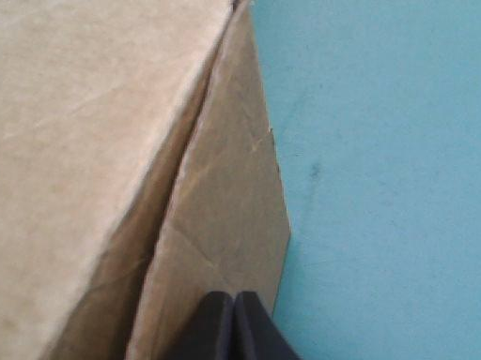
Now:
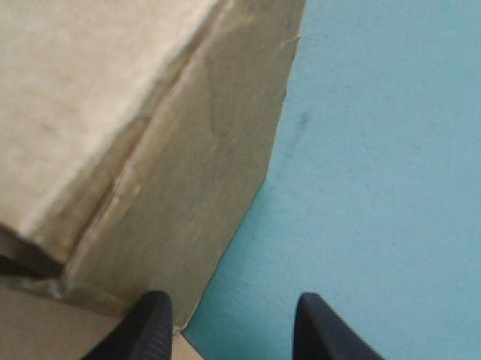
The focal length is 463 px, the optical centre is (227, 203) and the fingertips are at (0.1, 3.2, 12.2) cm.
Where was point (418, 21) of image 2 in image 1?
[409, 48]
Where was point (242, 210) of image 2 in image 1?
[276, 276]
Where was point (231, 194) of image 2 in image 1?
[256, 276]
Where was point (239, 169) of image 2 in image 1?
[254, 254]
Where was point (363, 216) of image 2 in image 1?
[394, 253]
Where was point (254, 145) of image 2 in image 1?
[262, 227]
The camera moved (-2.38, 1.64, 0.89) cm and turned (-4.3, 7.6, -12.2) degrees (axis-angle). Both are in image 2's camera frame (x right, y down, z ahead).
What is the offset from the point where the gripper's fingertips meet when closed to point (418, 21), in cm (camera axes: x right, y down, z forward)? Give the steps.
Match in image 1: (409, 48)
Lens distortion: small
With the camera's turn undone = (409, 48) rotated by (4.3, -7.6, 12.2) degrees = (376, 52)
Parallax in x = 376 - 418 = -42 px
Pixels from centre = 376 - 227 = 149 px
Depth = (focal length × move right - pixels from centre × move ahead) / parallax = (463 × (-2.38) - 149 × 0.89) / (-42) = (-1101.94 - 132.61) / (-42) = -1234.55 / (-42) = 29.4 cm
Right of the camera = (x - centre x) × depth / focal length = (418 - 227) × 29.4 / 463 = 12.1 cm
Down from the camera = (y - centre y) × depth / focal length = (21 - 203) × 29.4 / 463 = -11.6 cm
Offset = (right, down, depth) - fingertips = (12.1, -11.6, 29.4) - (0.1, 3.2, 12.2) = (12.0, -14.8, 17.2) cm
Between the fingers? no
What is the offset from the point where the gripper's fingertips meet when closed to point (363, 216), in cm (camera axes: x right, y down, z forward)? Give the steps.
Match in image 1: (394, 253)
Lens distortion: small
With the camera's turn undone = (394, 253) rotated by (4.3, -7.6, 12.2) degrees = (317, 243)
Parallax in x = 317 - 363 = -46 px
Pixels from centre = 317 - 227 = 90 px
Depth = (focal length × move right - pixels from centre × move ahead) / parallax = (463 × (-2.38) - 90 × 0.89) / (-46) = (-1101.94 - 80.1) / (-46) = -1182.04 / (-46) = 25.7 cm
Right of the camera = (x - centre x) × depth / focal length = (363 - 227) × 25.7 / 463 = 7.5 cm
Down from the camera = (y - centre y) × depth / focal length = (216 - 203) × 25.7 / 463 = 0.7 cm
Offset = (right, down, depth) - fingertips = (7.5, 0.7, 25.7) - (0.1, 3.2, 12.2) = (7.4, -2.5, 13.5) cm
Between the fingers? no
